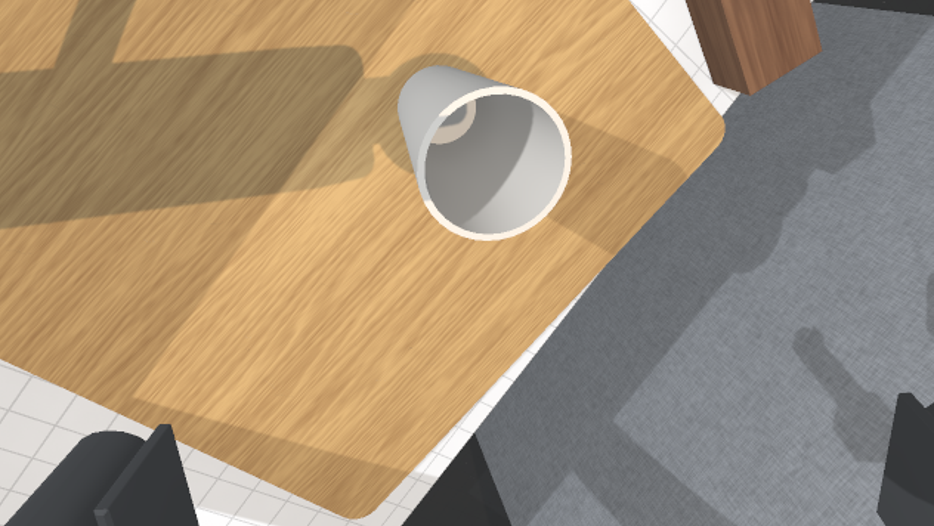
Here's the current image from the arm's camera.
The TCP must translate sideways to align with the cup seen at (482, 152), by 18 mm to the left.
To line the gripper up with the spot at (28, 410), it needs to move 263 mm to the left.
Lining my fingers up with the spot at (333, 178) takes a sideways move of 101 mm to the left.
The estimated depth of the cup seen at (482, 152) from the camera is 344 mm.
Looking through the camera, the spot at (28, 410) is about 355 mm away.
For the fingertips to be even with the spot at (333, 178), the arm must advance 267 mm.
